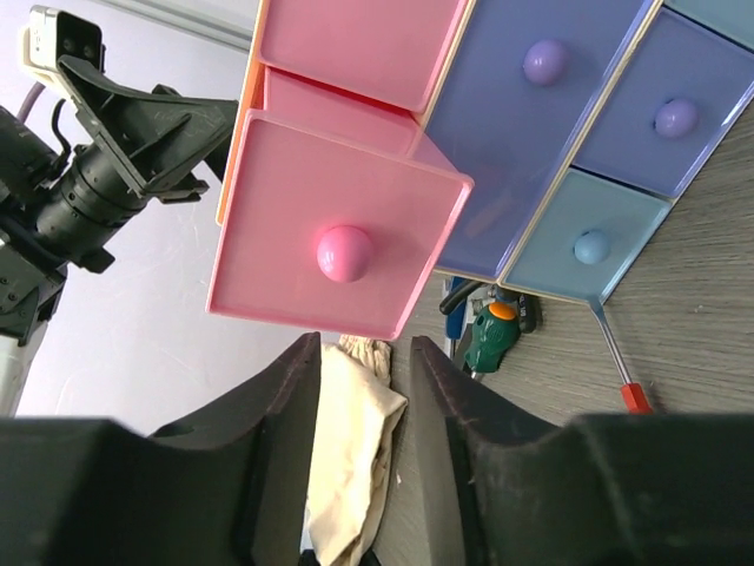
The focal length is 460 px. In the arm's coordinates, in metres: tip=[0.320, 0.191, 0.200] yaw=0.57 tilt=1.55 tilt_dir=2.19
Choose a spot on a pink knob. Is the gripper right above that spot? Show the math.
Pink knob: pixel (346, 250)
Where the gripper would land: (746, 424)
Offset right in the image ≈ 0.012 m, after correcting for the viewing angle (in raw pixels, the point is left of the landing spot)
Offset up in the image ≈ 0.026 m
Image right, in the arm's axes = (cos(yaw), sin(yaw)) = (cos(0.57), sin(0.57)) = (0.842, 0.540)
Image up, in the arm's axes = (-sin(yaw), cos(yaw)) = (-0.540, 0.842)
Move = offset right × image right + offset up × image up = 0.012 × (0.842, 0.540) + 0.026 × (-0.540, 0.842) = (-0.004, 0.028) m
New position = tip + move = (0.320, 0.191) + (-0.004, 0.028) = (0.316, 0.219) m
Length of the move = √((-0.004)² + 0.028²) = 0.028 m
Lined up (within 0.02 m)? 0.028 ≥ 0.02, so no
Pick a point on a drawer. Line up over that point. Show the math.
Drawer: pixel (681, 93)
Where the gripper would land: (746, 424)
Offset right in the image ≈ 0.068 m, after correcting for the viewing angle (in raw pixels, the point is left of the landing spot)
Offset up in the image ≈ 0.134 m
Image right, in the arm's axes = (cos(yaw), sin(yaw)) = (cos(0.57), sin(0.57)) = (0.842, 0.540)
Image up, in the arm's axes = (-sin(yaw), cos(yaw)) = (-0.540, 0.842)
Move = offset right × image right + offset up × image up = 0.068 × (0.842, 0.540) + 0.134 × (-0.540, 0.842) = (-0.015, 0.150) m
New position = tip + move = (0.320, 0.191) + (-0.015, 0.150) = (0.305, 0.341) m
Length of the move = √((-0.015)² + 0.150²) = 0.151 m
Lined up before moving (within 0.02 m)? 0.151 ≥ 0.02, so no
